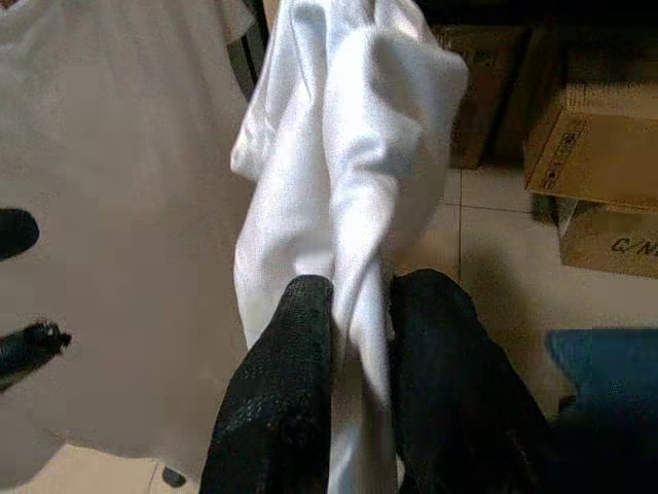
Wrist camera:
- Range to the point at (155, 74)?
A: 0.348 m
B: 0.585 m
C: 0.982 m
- A
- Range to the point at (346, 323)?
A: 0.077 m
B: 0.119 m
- A
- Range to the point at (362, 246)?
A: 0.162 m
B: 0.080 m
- B
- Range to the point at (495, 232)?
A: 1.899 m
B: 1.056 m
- B
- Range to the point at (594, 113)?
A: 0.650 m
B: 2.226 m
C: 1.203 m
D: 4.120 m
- A
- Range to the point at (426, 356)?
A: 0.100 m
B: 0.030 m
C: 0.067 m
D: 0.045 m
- C
